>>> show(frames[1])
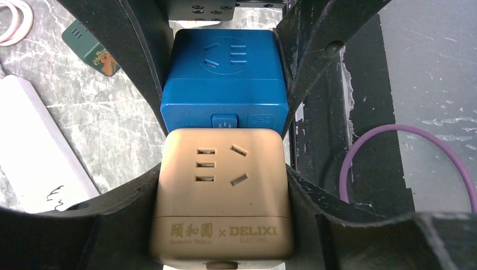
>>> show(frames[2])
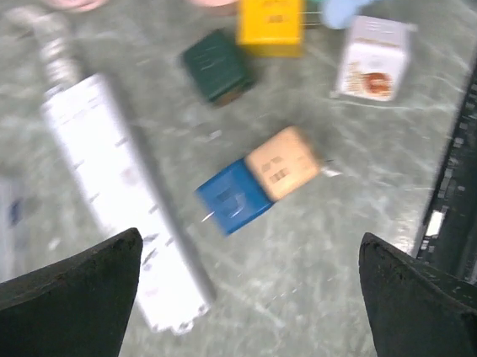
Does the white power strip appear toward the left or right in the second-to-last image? left
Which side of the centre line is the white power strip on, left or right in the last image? left
